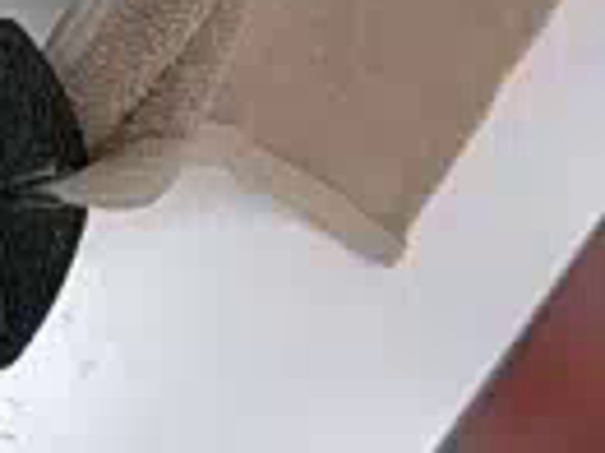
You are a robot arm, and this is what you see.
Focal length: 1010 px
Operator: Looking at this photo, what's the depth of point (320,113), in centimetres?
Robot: It's roughly 40.8 cm from the lens.
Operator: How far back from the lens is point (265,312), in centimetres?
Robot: Around 44.4 cm.
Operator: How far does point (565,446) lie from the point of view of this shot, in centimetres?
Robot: Depth: 276.1 cm.
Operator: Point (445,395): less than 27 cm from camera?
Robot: no
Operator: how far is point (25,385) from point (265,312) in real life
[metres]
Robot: 0.108 m
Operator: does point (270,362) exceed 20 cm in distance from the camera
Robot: yes
